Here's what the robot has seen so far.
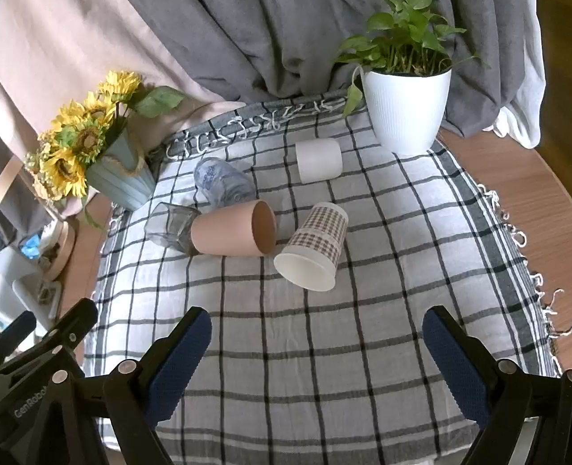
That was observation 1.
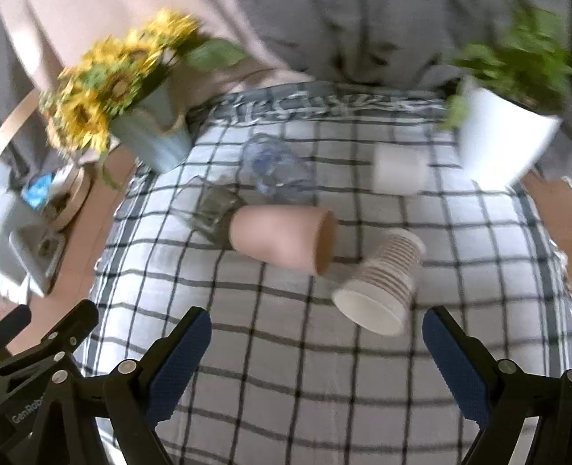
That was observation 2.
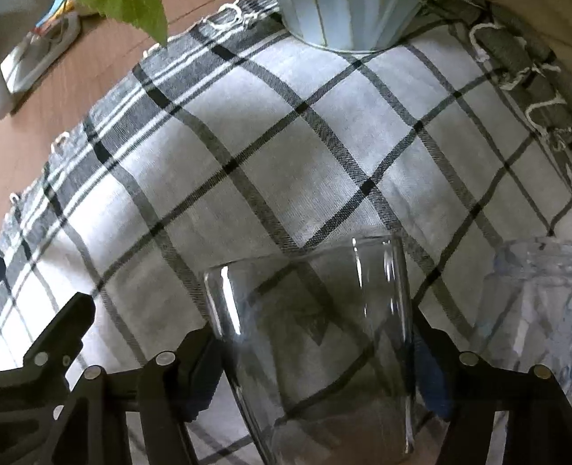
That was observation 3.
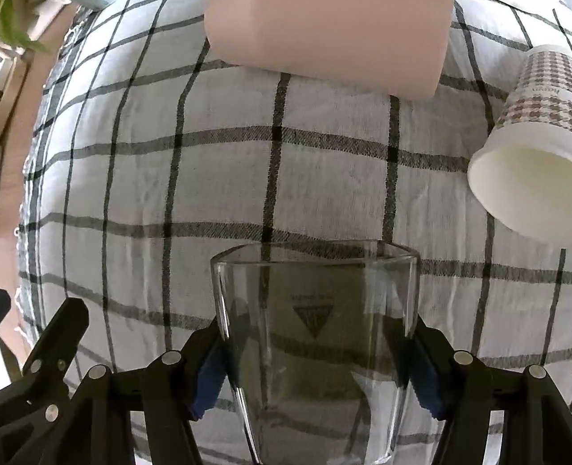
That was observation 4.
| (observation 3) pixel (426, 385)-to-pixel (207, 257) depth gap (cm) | 6.6 |
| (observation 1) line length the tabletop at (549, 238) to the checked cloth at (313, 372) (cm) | 38.0 |
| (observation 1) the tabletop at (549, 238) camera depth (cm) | 25.9 |
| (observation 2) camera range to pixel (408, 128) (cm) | 40.8 |
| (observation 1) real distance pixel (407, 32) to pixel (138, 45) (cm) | 48.9 |
